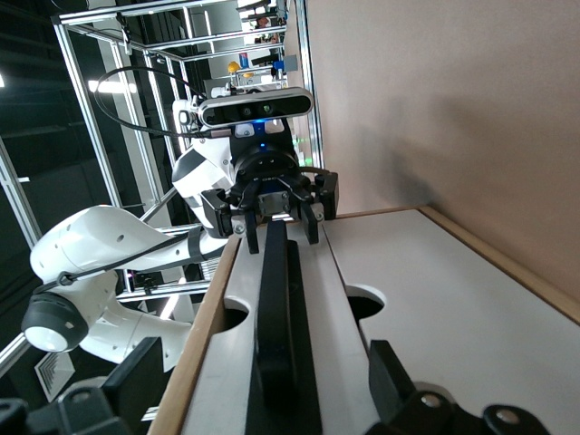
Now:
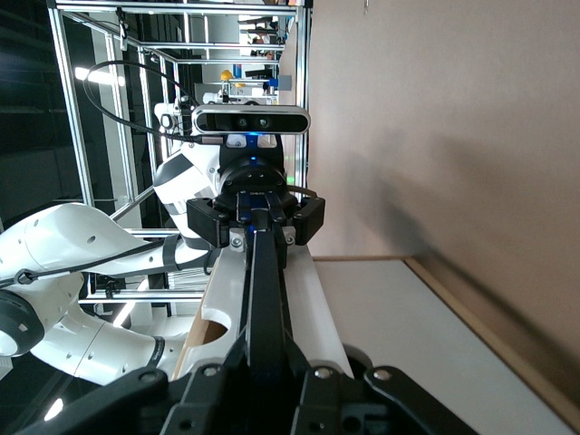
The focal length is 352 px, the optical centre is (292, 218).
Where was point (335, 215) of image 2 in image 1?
[352, 187]
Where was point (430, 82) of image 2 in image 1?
[423, 27]
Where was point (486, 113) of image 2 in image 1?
[477, 44]
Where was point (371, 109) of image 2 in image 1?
[371, 69]
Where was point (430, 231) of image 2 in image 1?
[438, 180]
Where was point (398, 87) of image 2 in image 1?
[393, 40]
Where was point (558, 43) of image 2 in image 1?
out of view
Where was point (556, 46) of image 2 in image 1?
out of view
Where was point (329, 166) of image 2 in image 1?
[341, 138]
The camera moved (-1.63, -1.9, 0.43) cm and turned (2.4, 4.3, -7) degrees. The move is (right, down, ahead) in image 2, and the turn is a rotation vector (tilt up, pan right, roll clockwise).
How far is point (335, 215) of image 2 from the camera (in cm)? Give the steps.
In image 1: (352, 187)
Lens distortion: small
With the camera's turn undone = (352, 187) rotated by (-2.4, -4.3, 7) degrees = (327, 208)
Disparity in x = 327 − 335 = -8 px, too small to triangulate
Depth ≈ 79.1 cm
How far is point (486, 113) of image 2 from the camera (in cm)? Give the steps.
In image 1: (477, 44)
Lens distortion: small
With the camera's turn undone = (477, 44) rotated by (-2.4, -4.3, 7) degrees = (459, 89)
Disparity in x = 459 − 486 = -27 px
Pixels from centre = 459 − 292 = 167 px
Depth = (focal length × move right − pixels from centre × move ahead) / disparity = (352 × (-1.63) − 167 × 0.43) / (-27) = (-573.76 − 71.81) / (-27) = -645.57 / (-27) = 23.9 cm
